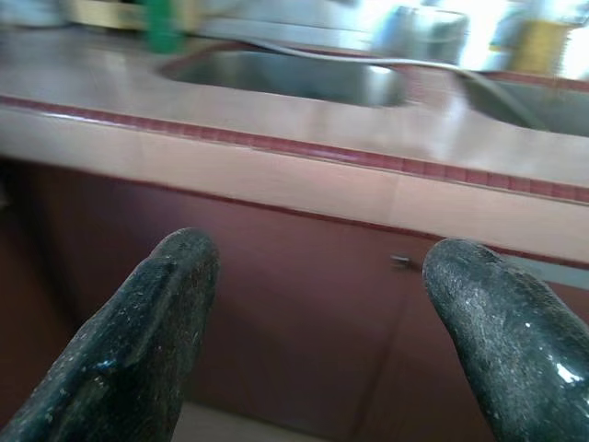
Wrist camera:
Question: Compare the depth of the spot at pixel (419,88) and the spot at pixel (243,41). Which is farther?
Answer: spot at pixel (243,41)

Question: Which one is closer to the lens, the spot at pixel (179,363) or the spot at pixel (373,233), in this image?
Answer: spot at pixel (179,363)

Question: Can you tell me whether the spot at pixel (350,244) or the spot at pixel (395,151) is closer to the camera?
Answer: spot at pixel (395,151)

Question: Compute the depth of the spot at pixel (207,147) in camera coordinates. Use centimeters. A rough figure will do. Number only.
Answer: 38

